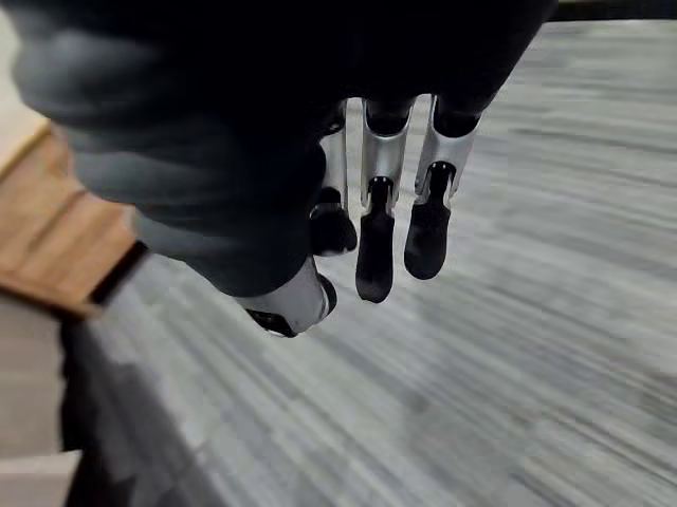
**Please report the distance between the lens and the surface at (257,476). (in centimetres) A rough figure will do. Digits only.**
62

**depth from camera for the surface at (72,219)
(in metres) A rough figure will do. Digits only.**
0.89

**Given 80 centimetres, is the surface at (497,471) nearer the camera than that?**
Yes.

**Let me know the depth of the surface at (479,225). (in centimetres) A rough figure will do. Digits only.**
65

